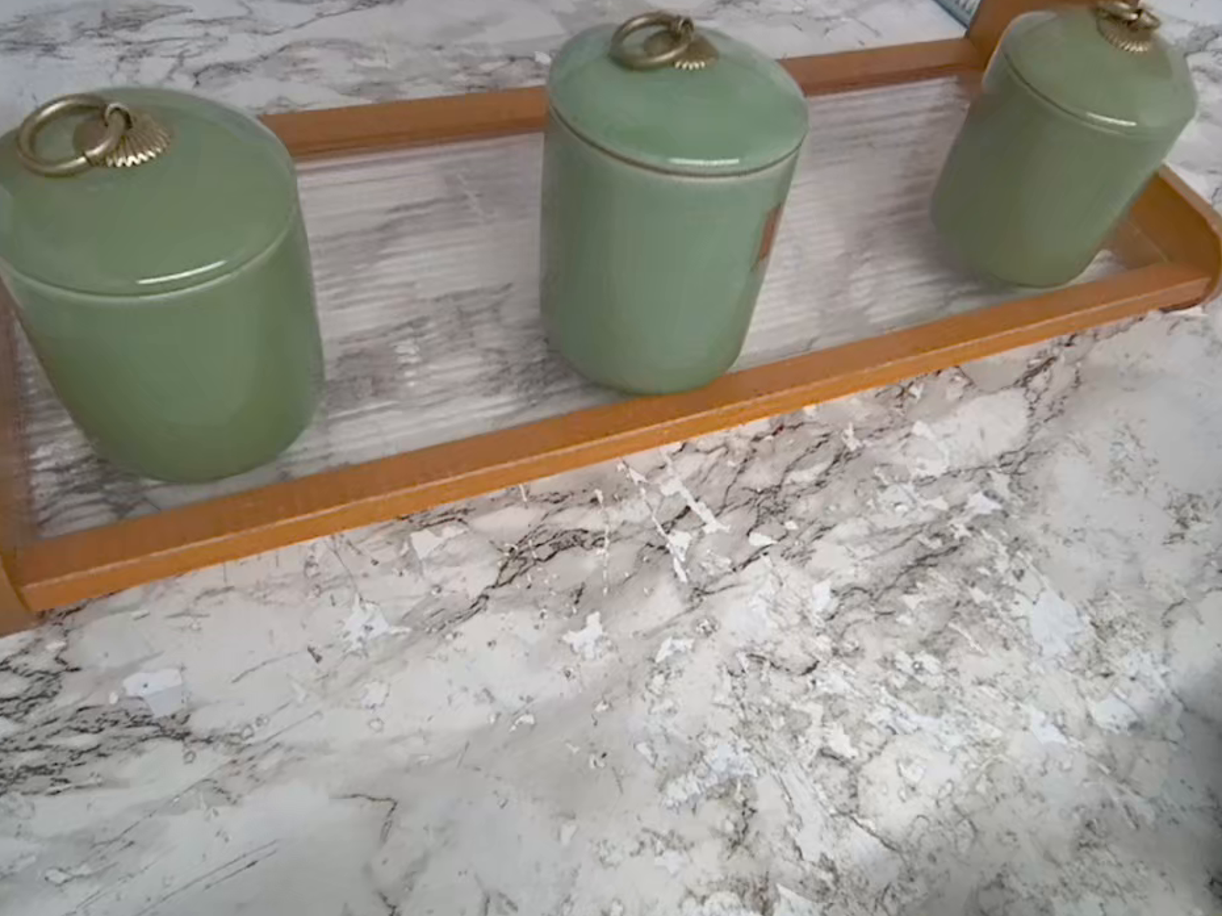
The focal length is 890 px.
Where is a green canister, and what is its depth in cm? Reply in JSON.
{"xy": [133, 199], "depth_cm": 21.2}
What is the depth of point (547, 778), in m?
0.257
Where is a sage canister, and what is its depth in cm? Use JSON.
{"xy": [1088, 95], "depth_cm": 31.6}
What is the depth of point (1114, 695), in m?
0.301
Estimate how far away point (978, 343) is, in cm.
35.2
